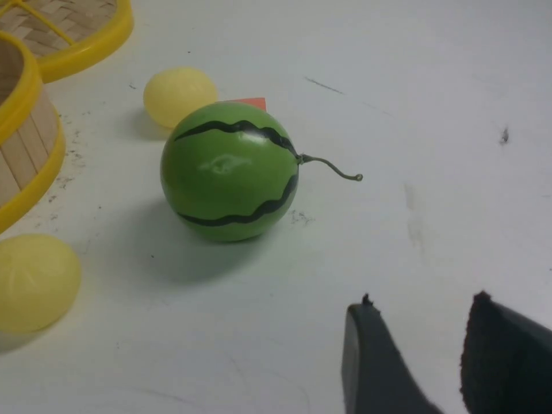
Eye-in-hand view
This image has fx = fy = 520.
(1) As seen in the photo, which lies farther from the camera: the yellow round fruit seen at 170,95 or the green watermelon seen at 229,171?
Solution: yellow round fruit
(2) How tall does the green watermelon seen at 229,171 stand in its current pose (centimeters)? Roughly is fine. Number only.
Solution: 8
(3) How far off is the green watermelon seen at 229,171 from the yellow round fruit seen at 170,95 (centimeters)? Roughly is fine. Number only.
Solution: 14
